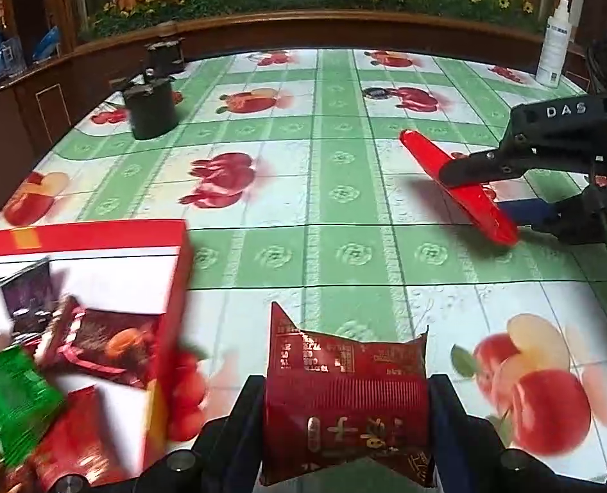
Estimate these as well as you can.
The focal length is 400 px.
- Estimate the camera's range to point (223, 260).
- 25.6 cm.
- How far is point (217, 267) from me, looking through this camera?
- 25.1 cm.
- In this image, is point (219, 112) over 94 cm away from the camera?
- No.
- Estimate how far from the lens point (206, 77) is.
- 56.3 cm.
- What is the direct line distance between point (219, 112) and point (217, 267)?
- 26.5 cm.
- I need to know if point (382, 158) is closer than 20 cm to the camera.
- No.
